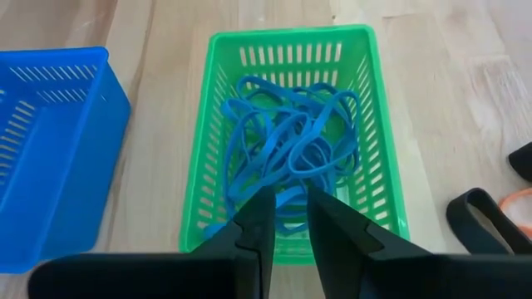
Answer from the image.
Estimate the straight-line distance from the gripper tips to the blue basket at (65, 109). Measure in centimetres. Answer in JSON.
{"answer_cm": 24.6}
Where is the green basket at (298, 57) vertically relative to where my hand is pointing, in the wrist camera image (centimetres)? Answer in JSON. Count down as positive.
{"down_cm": -5.0}
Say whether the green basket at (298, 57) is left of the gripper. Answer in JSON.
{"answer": false}
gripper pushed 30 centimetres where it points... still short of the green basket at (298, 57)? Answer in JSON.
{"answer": false}
